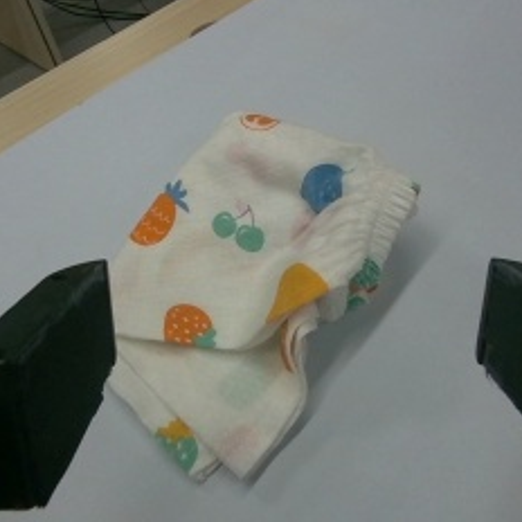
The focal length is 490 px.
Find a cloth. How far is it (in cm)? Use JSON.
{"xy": [253, 255], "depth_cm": 25.0}
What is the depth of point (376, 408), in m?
0.213
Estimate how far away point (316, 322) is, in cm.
21.0
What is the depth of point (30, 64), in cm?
177.9
